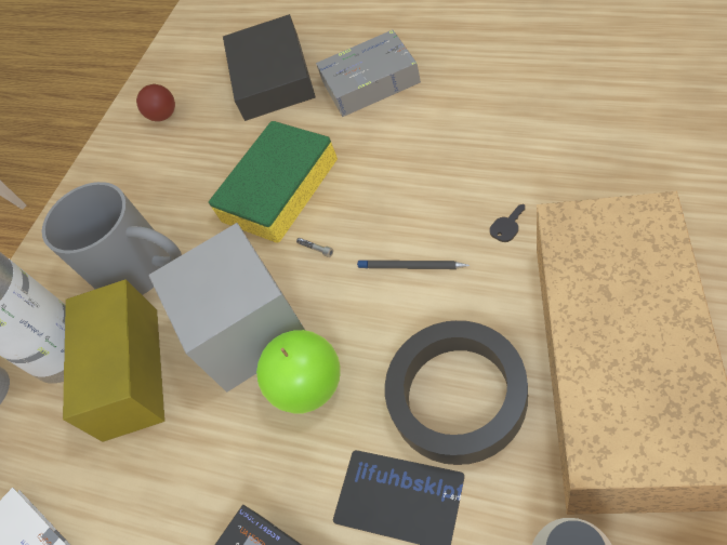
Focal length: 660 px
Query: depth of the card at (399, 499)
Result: 18.5 in
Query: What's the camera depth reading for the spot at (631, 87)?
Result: 24.6 in
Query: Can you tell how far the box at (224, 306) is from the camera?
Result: 19.6 in
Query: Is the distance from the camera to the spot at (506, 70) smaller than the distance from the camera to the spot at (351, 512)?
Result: no
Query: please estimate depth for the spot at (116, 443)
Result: 21.5 in
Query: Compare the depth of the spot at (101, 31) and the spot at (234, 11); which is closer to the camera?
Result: the spot at (234, 11)
